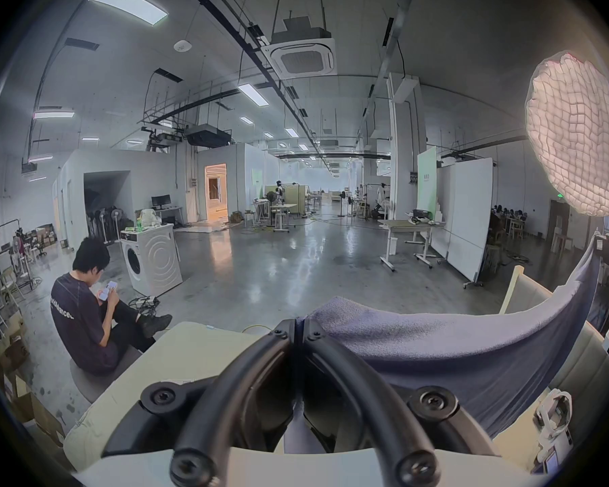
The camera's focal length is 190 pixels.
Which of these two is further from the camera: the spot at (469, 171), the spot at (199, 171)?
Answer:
In this photo, of the spot at (469, 171) and the spot at (199, 171), the more distant one is the spot at (199, 171).
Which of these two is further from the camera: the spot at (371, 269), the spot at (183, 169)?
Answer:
In this photo, of the spot at (371, 269) and the spot at (183, 169), the more distant one is the spot at (183, 169).
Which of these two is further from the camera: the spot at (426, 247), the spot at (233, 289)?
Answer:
In this photo, of the spot at (426, 247) and the spot at (233, 289), the more distant one is the spot at (426, 247).
